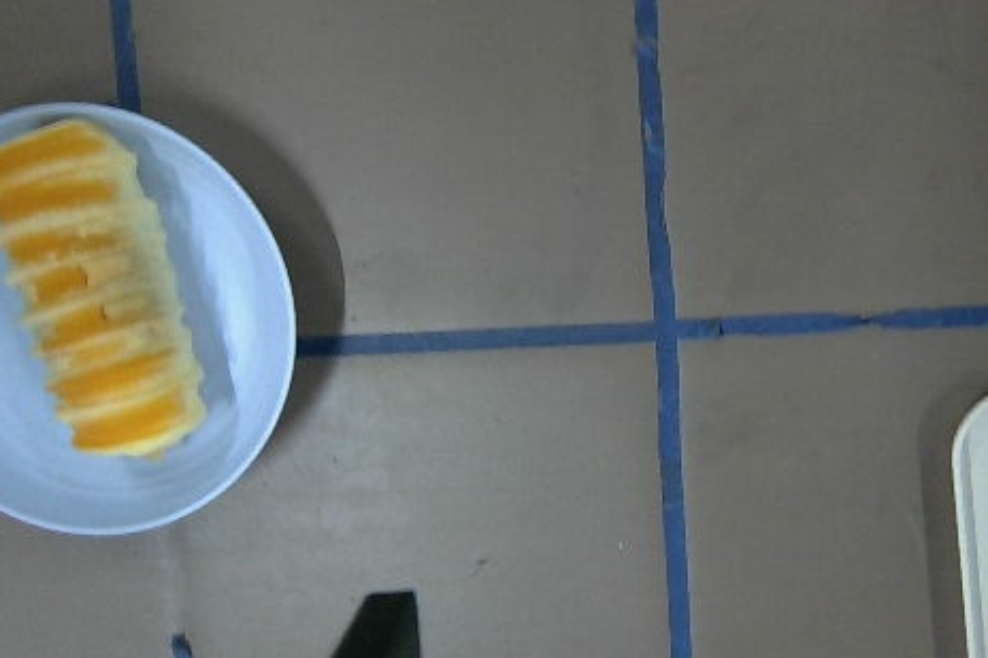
**Question:** Determine if the bread at (77, 235) is positioned left of the end effector. True or false?
**Answer:** true

**Question:** image from the wrist: is it up or down to get on the bread at (77, 235)
Answer in a sentence.
**Answer:** In image space, the end effector points at the bread at (77, 235) after moving up.

